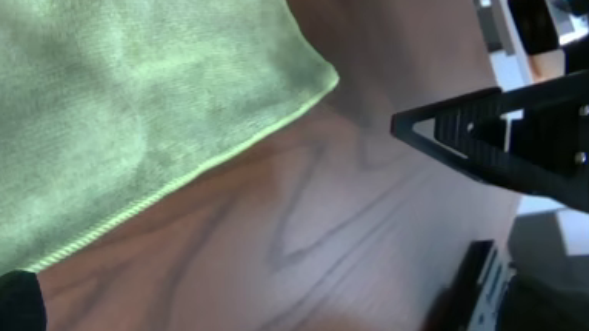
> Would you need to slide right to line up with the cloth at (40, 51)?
No
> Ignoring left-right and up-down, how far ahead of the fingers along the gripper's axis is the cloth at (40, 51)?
0.12 m along the approach axis.
